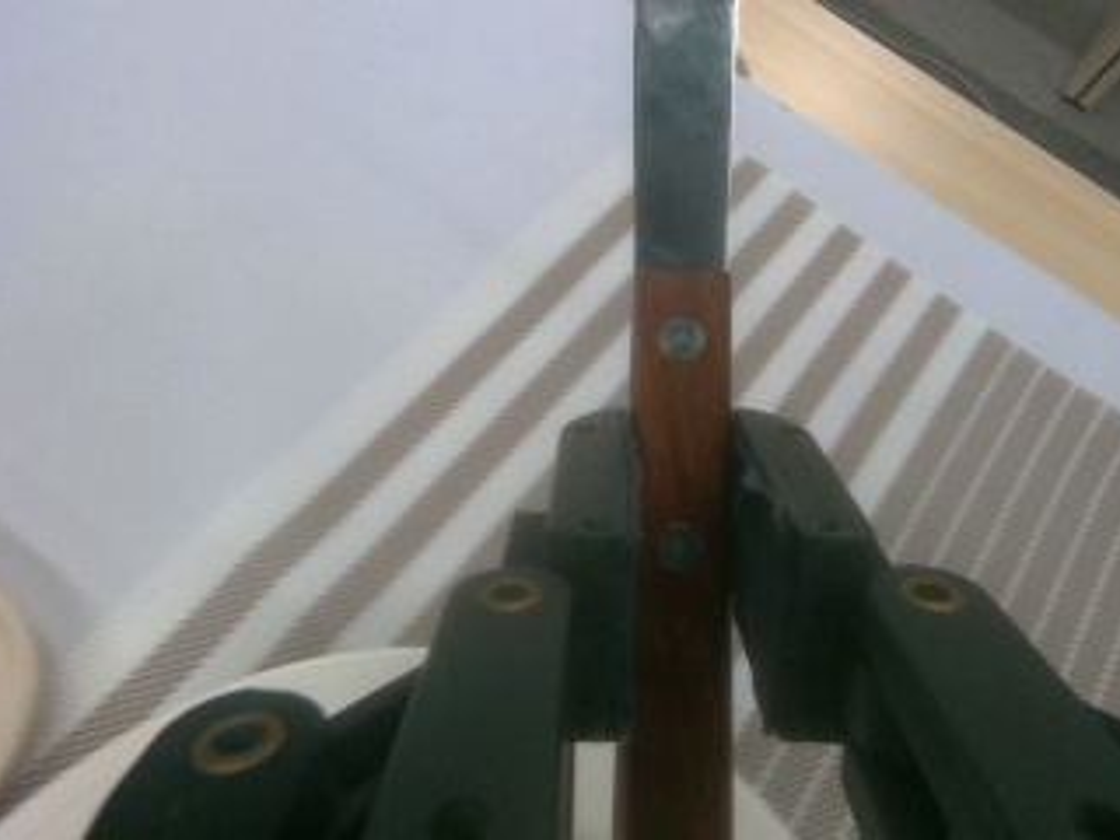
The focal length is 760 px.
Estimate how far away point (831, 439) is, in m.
0.263
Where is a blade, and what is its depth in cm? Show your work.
Position in the image: (680, 36)
Edges: (635, 134), (726, 134)
Size in the image = 726 − 635 = 91 px
True size ≈ 1.1 cm
Distance = focal length × true size / size in the image = 760 × 1.1 / 91 = 9.2 cm
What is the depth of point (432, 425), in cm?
23.6
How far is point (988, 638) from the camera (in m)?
0.063
